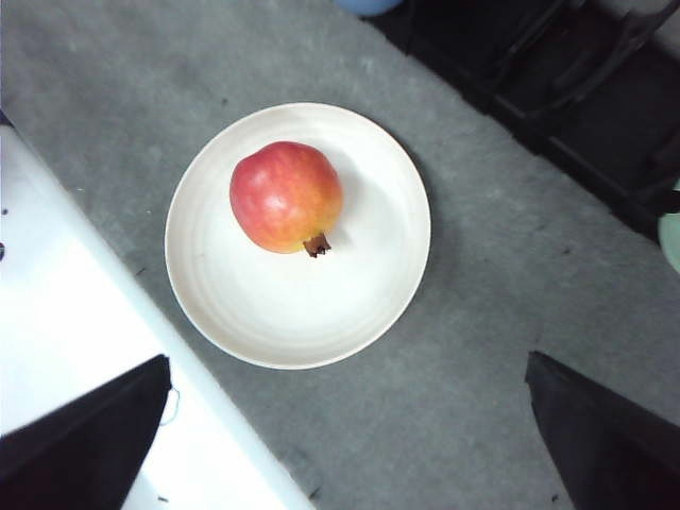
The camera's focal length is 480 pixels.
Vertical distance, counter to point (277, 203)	2.9 inches
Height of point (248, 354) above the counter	1.0 inches
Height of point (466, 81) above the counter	0.7 inches
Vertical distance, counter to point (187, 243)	0.6 inches
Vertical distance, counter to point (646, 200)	1.0 inches
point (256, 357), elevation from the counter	0.9 inches
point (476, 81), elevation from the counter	0.9 inches
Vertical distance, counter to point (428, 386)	0.0 inches
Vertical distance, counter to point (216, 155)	0.8 inches
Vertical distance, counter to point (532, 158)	0.0 inches
